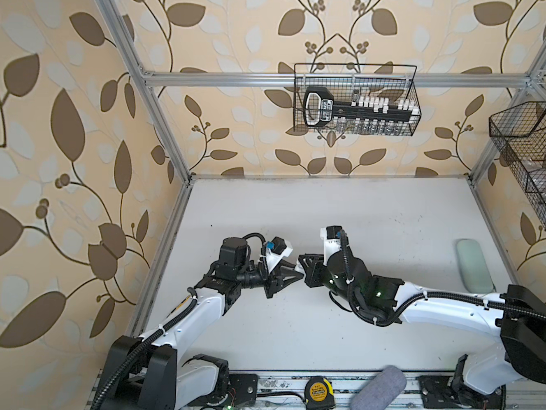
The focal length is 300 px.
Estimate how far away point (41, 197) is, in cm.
61.8
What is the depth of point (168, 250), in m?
1.046
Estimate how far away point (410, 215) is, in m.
1.103
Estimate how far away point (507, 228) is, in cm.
107.3
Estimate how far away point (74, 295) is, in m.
0.698
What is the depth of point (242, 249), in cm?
69.0
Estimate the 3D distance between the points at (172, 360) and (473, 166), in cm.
121.6
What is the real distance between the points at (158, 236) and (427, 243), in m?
0.947
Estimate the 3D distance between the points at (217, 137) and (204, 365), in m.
0.772
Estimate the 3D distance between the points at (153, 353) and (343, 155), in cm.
92.3
